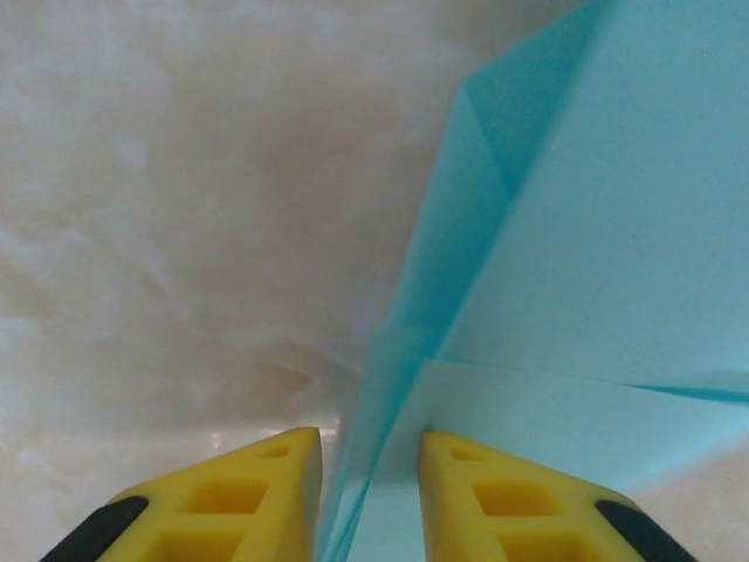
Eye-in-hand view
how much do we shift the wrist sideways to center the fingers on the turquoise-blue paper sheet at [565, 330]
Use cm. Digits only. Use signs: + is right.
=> 4.4
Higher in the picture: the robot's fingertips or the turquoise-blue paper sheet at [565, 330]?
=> the turquoise-blue paper sheet at [565, 330]
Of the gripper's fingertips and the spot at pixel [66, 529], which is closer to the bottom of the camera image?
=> the spot at pixel [66, 529]
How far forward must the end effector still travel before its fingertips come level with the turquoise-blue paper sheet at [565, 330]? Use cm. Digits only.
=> 2.1
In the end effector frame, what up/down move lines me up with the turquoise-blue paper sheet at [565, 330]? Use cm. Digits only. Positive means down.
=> -1.7
